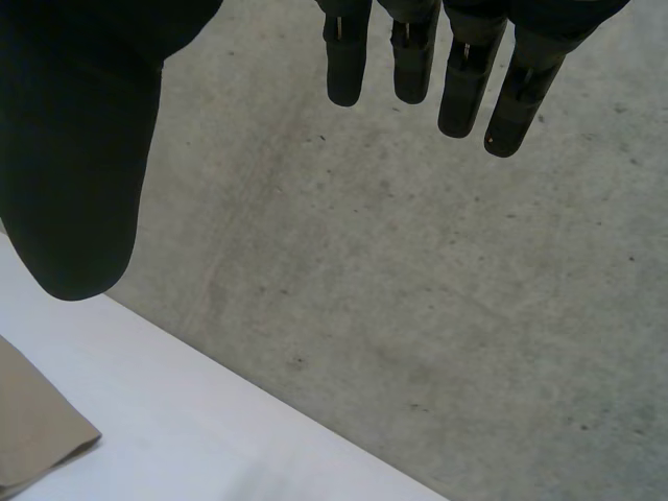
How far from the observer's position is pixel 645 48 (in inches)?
23.70

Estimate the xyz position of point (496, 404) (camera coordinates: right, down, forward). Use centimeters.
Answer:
(26.1, 24.8, 64.3)

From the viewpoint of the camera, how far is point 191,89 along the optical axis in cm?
71.9

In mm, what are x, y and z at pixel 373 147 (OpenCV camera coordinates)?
(69, -161, 667)

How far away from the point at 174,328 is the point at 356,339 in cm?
32.7

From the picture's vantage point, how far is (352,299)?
679 millimetres

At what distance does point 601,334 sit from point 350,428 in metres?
0.42

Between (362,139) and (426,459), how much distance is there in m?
0.53

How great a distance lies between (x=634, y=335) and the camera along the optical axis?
607 mm

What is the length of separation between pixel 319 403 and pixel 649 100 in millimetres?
692

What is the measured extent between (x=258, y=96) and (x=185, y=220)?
0.25 metres

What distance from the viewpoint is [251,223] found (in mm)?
706

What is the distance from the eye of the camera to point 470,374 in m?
0.65

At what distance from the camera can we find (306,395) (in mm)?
697

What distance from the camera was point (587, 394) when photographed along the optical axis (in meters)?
0.62

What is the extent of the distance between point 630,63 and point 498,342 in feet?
1.52

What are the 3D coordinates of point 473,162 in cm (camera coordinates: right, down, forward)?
(22.4, -13.3, 64.2)

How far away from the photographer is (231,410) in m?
0.60
